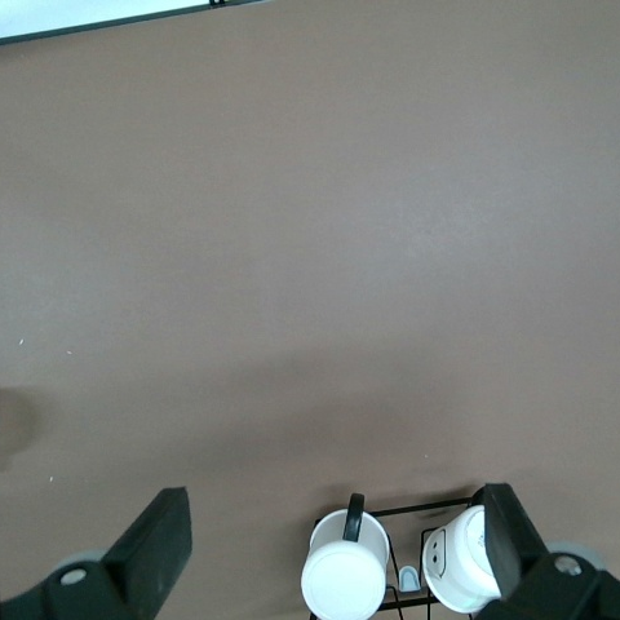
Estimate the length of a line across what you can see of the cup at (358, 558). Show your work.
True span ≈ 8.5 cm
Edges: (309, 553), (386, 561)
Apparent span = √((386 − 309)² + (561 − 553)²) = 77 px
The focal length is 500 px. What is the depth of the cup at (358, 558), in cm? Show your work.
Depth = focal length × true span / apparent span = 500 × 8.5 / 77 = 55.2 cm
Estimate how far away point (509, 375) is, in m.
0.64
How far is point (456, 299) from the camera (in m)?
0.63
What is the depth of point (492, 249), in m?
0.62
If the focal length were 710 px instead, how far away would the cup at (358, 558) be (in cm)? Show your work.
Depth = focal length × true span / apparent span = 710 × 8.5 / 77 = 78.4 cm
